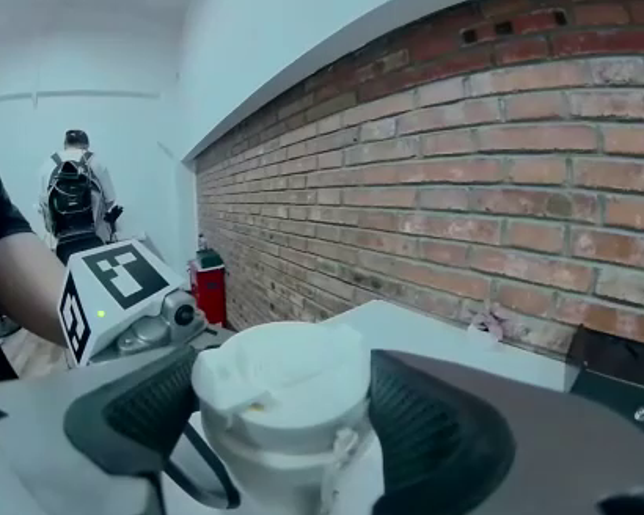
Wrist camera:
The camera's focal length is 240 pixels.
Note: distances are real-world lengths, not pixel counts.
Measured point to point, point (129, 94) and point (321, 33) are 2.150 m apart.
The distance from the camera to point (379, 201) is 0.596 m.
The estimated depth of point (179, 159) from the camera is 1.757 m.
